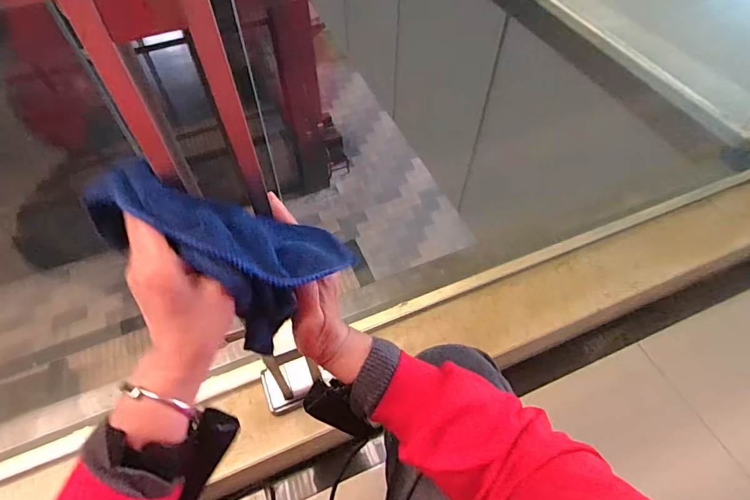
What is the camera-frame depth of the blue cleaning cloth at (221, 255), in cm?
33.8
